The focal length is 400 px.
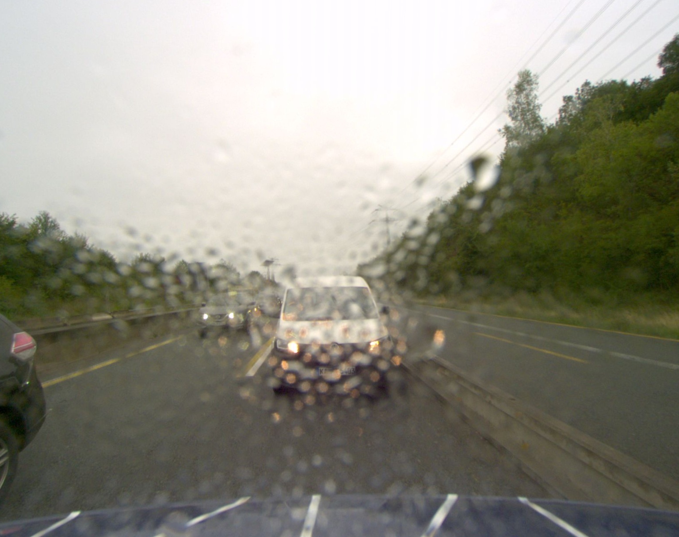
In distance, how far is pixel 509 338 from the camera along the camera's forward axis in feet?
40.6

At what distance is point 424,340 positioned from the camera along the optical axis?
12374 mm

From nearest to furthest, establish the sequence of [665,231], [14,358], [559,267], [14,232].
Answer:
[14,358] → [665,231] → [559,267] → [14,232]

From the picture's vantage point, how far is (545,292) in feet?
75.7

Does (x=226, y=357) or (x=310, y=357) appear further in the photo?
(x=226, y=357)

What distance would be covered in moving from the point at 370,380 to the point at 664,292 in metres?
15.8

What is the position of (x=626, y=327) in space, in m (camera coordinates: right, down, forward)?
(8.71, 1.86, 12.73)

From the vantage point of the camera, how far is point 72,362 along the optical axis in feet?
30.6

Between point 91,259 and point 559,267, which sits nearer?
point 559,267

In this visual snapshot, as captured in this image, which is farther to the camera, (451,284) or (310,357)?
(451,284)

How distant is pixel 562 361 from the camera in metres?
8.69

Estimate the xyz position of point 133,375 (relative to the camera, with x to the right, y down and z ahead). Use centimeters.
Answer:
(-440, 228, 817)

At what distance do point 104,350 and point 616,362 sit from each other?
1257cm

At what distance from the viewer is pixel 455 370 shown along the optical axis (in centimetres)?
800

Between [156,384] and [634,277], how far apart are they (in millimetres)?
18430

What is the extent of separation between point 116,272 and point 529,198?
6248cm

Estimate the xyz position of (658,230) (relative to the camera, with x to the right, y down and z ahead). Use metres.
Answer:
(12.52, -1.42, 16.77)

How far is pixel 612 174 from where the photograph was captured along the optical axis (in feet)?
71.2

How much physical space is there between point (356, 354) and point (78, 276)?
5713cm

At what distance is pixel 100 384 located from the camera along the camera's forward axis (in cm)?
736

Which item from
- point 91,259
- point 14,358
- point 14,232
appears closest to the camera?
point 14,358

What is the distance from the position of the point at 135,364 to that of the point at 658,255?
65.3ft

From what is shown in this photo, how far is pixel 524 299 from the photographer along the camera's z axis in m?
24.6
